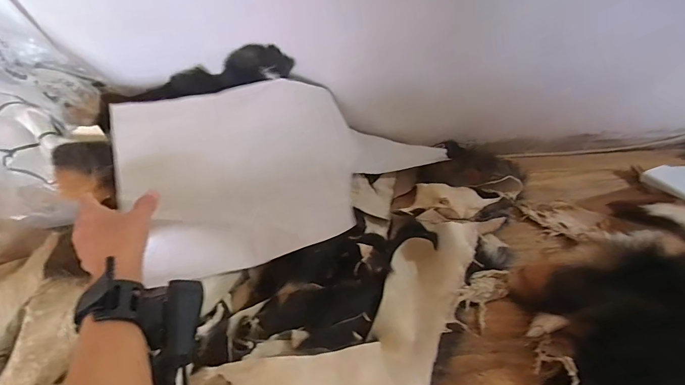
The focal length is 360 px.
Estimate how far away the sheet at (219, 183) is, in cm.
49.7
